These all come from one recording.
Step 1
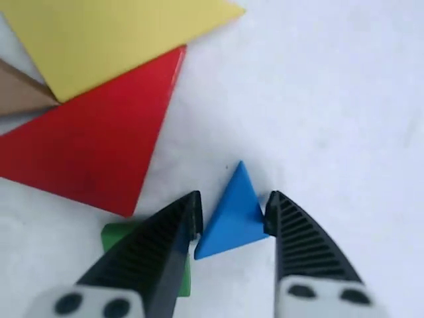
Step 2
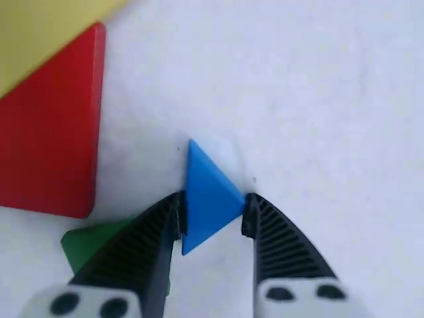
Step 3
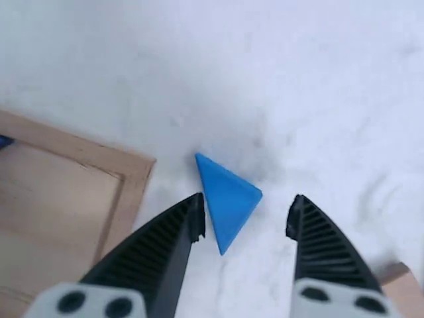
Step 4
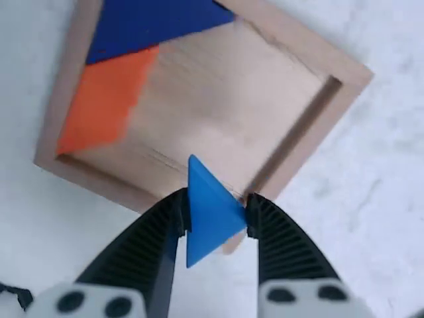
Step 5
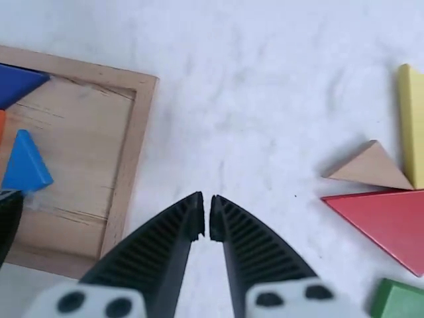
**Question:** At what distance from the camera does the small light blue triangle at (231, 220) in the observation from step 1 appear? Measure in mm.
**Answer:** Roughly 118 millimeters.

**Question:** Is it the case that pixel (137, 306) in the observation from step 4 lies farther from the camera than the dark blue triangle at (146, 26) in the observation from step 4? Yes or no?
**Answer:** No

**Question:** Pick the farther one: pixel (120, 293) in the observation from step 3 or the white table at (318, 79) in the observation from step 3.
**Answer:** The white table at (318, 79) in the observation from step 3 lies farther out.

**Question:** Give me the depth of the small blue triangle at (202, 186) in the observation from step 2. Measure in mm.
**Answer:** Estimated at 106 millimeters.

